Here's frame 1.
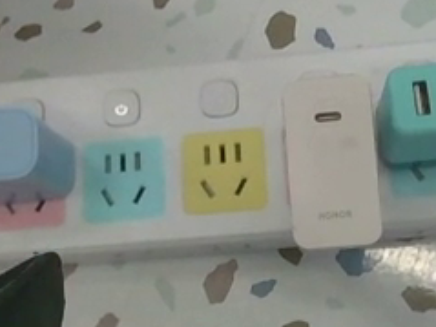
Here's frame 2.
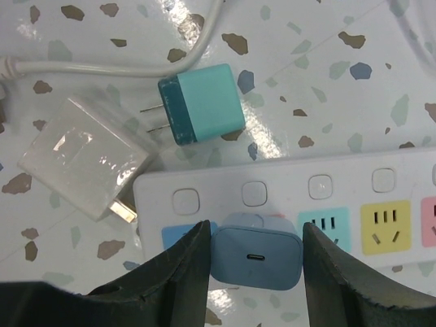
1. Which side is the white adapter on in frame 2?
Left.
